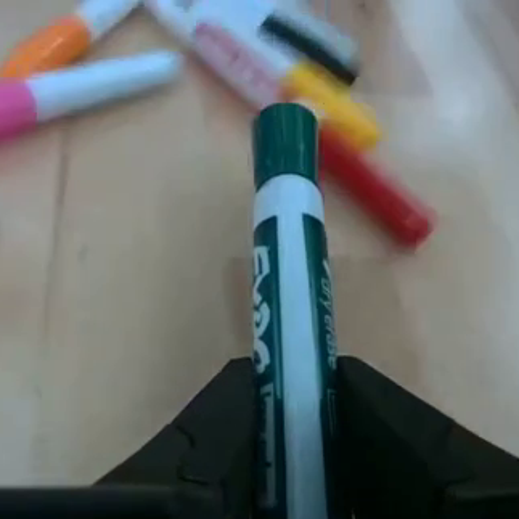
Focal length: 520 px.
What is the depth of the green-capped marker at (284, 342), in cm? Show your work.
Real size ≈ 1.6 cm
Opposite edges: (252, 344), (334, 339)
Apparent size = √((334 - 252)² + (344 - 339)²) = 82 px
Depth = focal length × real size / apparent size = 520 × 1.6 / 82 = 10.1 cm
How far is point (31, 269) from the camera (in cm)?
12.7
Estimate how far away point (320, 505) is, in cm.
8.3
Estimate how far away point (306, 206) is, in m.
0.116
